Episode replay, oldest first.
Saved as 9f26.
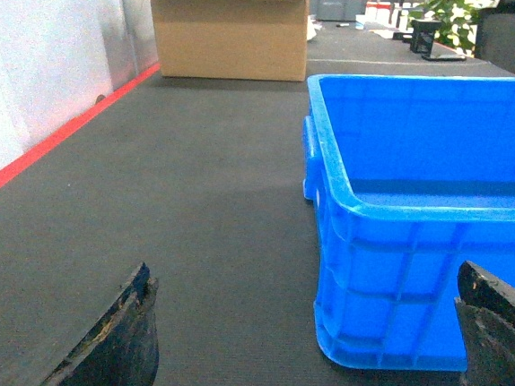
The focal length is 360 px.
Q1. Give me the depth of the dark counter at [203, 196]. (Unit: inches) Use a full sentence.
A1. The dark counter at [203, 196] lies at roughly 21.4 inches from the camera.

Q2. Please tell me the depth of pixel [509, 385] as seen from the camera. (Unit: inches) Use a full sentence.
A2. In this image, the depth of pixel [509, 385] is roughly 3.0 inches.

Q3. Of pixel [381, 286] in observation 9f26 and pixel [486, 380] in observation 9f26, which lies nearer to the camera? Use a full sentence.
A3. Of pixel [381, 286] in observation 9f26 and pixel [486, 380] in observation 9f26, the one in front from the camera's view is pixel [486, 380] in observation 9f26.

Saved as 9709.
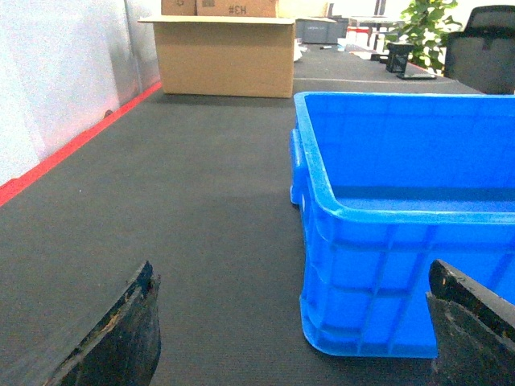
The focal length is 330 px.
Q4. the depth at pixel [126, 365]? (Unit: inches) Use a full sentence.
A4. The estimated depth of pixel [126, 365] from the camera is 3.1 inches.

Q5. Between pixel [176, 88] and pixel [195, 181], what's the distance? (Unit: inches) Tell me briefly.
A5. distance from pixel [176, 88] to pixel [195, 181] is roughly 24.8 inches

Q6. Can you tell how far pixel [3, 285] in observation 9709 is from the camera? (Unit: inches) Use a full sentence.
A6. Pixel [3, 285] in observation 9709 has a depth from the camera of 14.8 inches.

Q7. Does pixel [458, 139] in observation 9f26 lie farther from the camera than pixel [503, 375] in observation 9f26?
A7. yes

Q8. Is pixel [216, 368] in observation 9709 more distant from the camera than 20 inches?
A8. no

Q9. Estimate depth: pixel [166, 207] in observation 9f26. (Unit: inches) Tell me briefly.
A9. The depth of pixel [166, 207] in observation 9f26 is 20.4 inches.

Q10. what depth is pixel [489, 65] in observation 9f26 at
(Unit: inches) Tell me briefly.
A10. Pixel [489, 65] in observation 9f26 is at a depth of 52.8 inches.

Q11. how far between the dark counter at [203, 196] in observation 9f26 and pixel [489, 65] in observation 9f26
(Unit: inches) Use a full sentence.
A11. The distance separating the dark counter at [203, 196] in observation 9f26 and pixel [489, 65] in observation 9f26 is roughly 52.9 inches.

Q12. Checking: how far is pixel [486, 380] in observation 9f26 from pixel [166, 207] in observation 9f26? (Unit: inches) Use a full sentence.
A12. As the crow flies, pixel [486, 380] in observation 9f26 to pixel [166, 207] in observation 9f26 is 18.6 inches.

